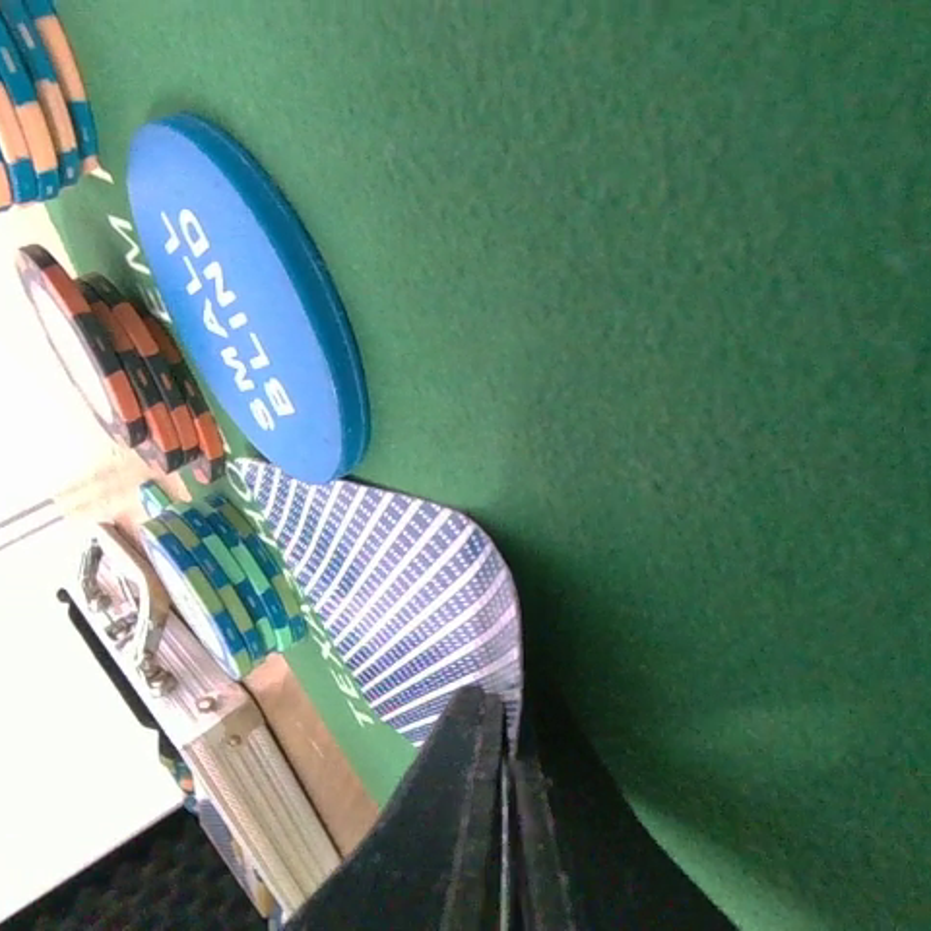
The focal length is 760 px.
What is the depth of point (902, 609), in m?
0.047
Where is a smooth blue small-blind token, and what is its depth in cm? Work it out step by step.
Location: (258, 319)
Edge pixels: (175, 117), (326, 480)
Size in the image = √((326 - 175)² + (480 - 117)²) = 393 px
Actual size ≈ 4.5 cm
Distance = focal length × actual size / size in the image = 760 × 4.5 / 393 = 8.7 cm
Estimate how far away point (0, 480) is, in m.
0.663
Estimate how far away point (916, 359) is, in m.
0.039
